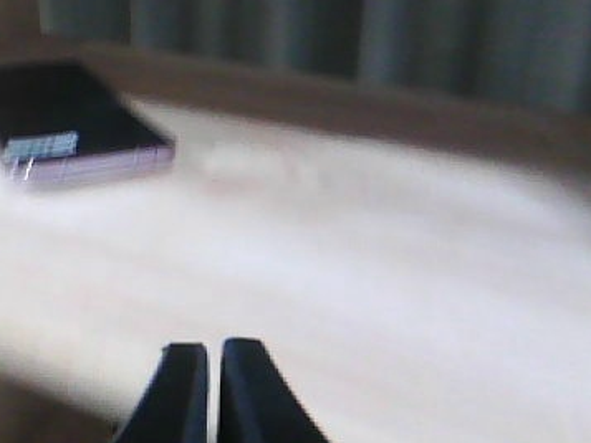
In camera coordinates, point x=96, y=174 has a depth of 36.1 cm.
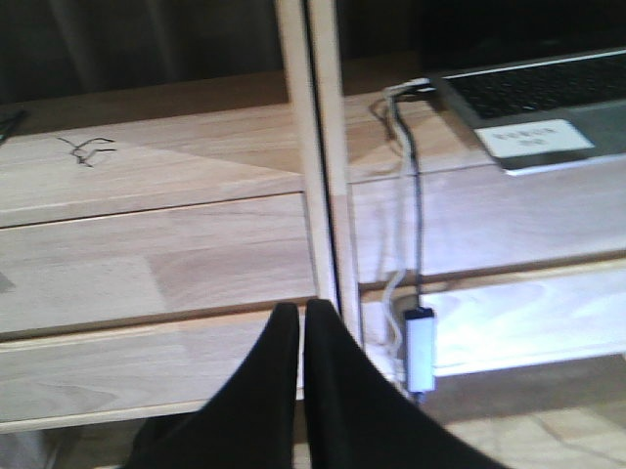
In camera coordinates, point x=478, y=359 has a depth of 61.8 cm.
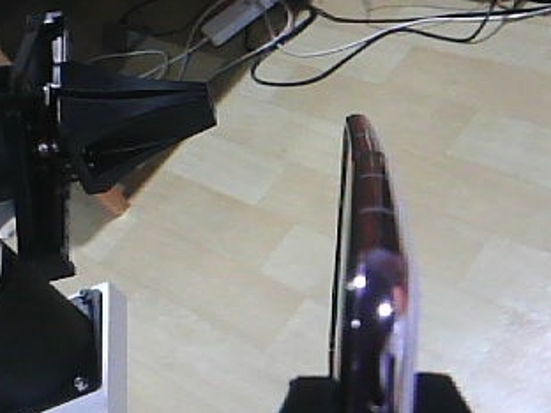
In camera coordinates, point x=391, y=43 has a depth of 191.6 cm.
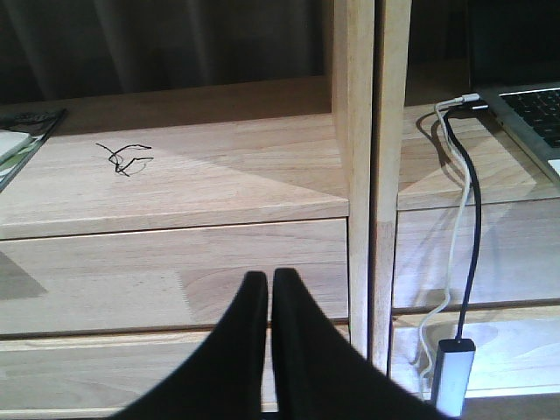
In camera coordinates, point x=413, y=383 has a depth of 52.1 cm.
